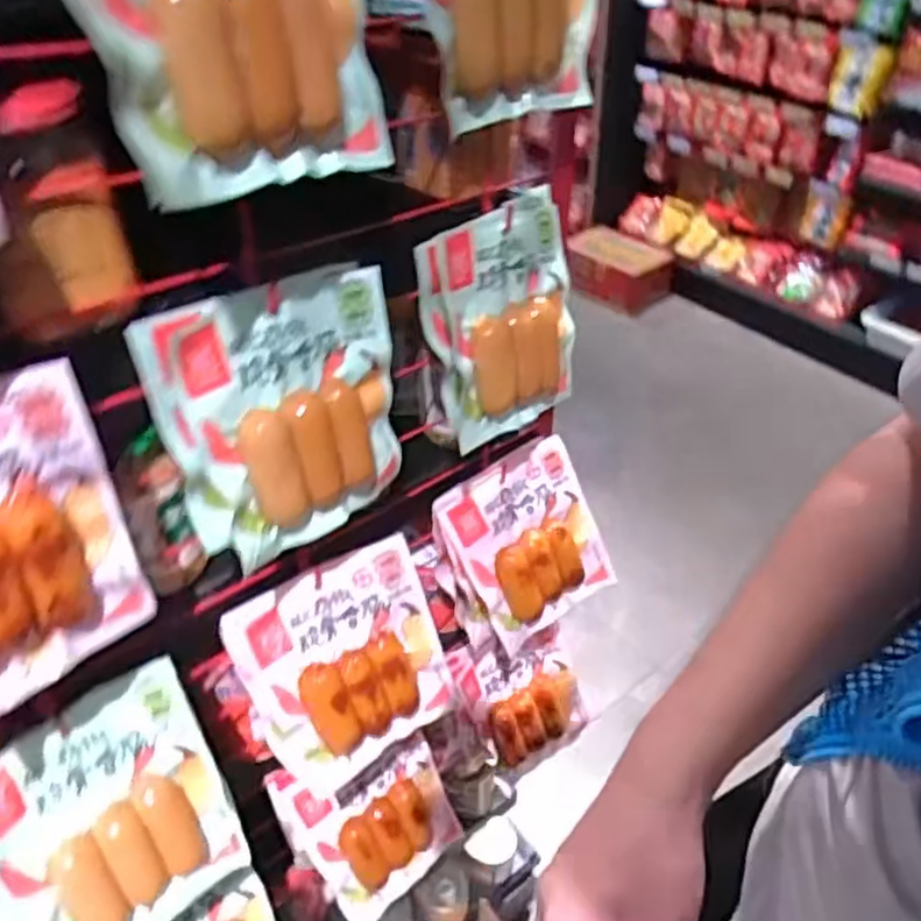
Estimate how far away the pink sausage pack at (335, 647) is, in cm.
55.3
